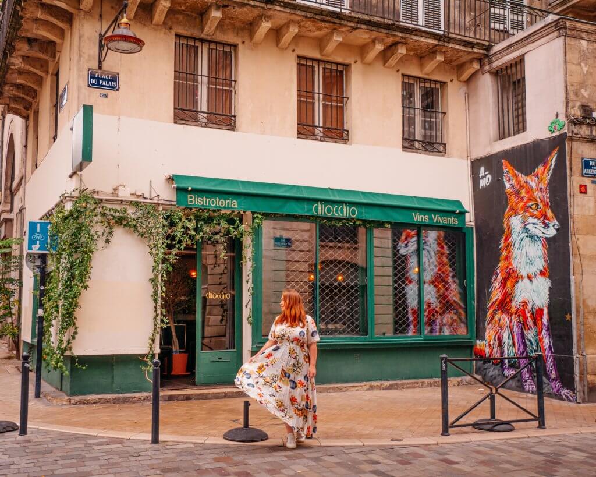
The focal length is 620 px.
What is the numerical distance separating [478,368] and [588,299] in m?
2.80

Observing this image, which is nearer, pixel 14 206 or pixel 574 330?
pixel 574 330

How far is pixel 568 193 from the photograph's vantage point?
1027 cm

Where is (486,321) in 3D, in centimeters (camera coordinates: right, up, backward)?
(361, -158, -1191)

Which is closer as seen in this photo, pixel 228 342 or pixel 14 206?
pixel 228 342

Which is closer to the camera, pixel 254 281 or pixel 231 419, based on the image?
pixel 231 419

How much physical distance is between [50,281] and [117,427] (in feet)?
10.8

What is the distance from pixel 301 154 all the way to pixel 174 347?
169 inches

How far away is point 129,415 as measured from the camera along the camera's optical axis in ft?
27.8

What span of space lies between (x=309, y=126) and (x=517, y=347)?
5.48 metres

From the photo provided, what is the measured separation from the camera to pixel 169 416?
8523mm

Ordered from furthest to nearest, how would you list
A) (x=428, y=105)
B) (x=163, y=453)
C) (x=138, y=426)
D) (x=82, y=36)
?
(x=428, y=105) > (x=82, y=36) > (x=138, y=426) > (x=163, y=453)

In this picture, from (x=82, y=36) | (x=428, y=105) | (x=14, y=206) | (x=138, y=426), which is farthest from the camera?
(x=14, y=206)

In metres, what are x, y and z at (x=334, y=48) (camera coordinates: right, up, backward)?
(0.69, 3.57, -11.69)

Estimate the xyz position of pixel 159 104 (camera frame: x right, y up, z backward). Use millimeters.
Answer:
(-2299, 2217, -10328)

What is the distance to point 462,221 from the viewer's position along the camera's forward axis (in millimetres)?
12234

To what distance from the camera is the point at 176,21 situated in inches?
415

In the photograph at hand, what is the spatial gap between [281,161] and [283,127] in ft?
2.07

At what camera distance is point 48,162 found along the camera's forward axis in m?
12.3

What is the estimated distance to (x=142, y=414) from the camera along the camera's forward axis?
856 cm

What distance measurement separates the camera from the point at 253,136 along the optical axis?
10.9 meters

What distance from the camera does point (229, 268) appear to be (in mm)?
10945

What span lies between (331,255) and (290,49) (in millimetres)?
3838
